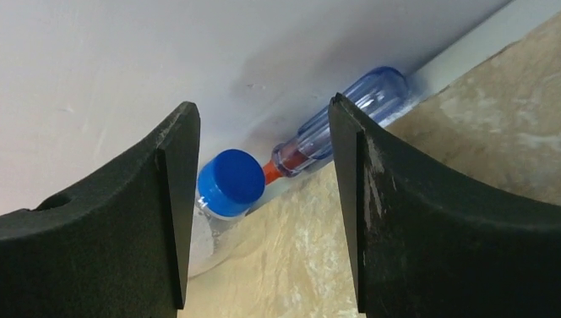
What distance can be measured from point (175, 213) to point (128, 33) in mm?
66

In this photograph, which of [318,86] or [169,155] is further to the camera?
[318,86]

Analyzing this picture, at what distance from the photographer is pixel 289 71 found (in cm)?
15.6

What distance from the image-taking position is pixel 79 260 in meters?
0.066

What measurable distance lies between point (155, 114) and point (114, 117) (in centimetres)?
1.8

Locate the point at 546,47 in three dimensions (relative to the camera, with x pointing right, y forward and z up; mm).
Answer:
(83, 119, 35)

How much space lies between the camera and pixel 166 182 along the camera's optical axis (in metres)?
0.109

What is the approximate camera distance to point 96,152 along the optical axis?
0.606ft

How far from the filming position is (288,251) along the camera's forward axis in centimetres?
20.9

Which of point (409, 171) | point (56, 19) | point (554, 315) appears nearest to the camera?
point (554, 315)

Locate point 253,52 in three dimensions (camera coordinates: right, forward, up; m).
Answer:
(-0.011, 0.143, 0.042)

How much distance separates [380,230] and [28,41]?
130 mm

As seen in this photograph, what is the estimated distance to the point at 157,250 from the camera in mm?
103

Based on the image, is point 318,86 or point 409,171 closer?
point 409,171

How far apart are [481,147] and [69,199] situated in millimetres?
128

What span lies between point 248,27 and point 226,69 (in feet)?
0.075

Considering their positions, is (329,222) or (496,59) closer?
(496,59)

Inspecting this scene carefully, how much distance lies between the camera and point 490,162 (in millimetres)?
127

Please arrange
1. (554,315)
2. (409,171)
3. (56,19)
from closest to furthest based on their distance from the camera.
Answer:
(554,315), (409,171), (56,19)

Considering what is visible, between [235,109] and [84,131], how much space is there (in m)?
0.073

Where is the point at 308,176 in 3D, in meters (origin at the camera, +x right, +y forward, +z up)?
(0.015, 0.202, -0.009)

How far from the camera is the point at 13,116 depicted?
0.152 metres

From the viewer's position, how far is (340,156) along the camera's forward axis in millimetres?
136
